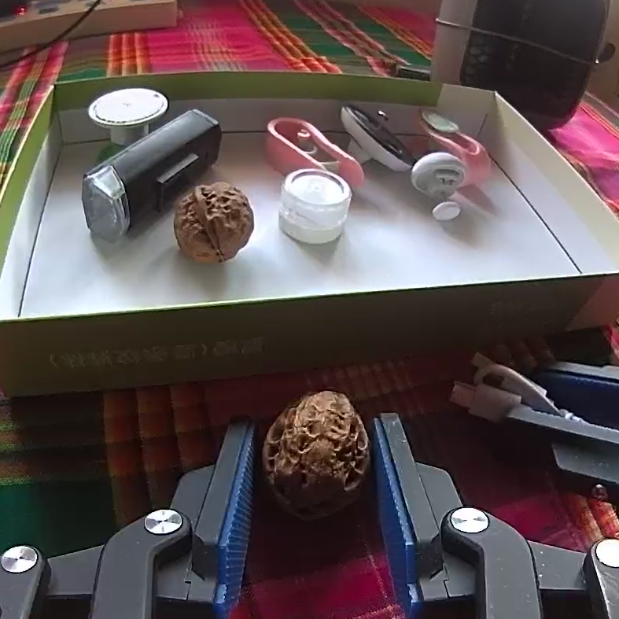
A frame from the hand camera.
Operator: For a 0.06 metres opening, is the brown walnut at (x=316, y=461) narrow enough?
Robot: Yes
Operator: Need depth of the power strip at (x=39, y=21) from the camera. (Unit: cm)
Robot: Roughly 29.9 centimetres.
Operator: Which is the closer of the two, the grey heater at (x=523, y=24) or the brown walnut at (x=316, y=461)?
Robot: Going with the brown walnut.
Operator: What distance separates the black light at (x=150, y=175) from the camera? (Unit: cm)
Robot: Depth: 16.7 centimetres.
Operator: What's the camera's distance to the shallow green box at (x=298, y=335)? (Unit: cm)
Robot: It's roughly 13.2 centimetres from the lens.
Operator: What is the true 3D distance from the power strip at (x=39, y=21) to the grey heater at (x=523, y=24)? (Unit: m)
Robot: About 0.362 metres, straight-line.
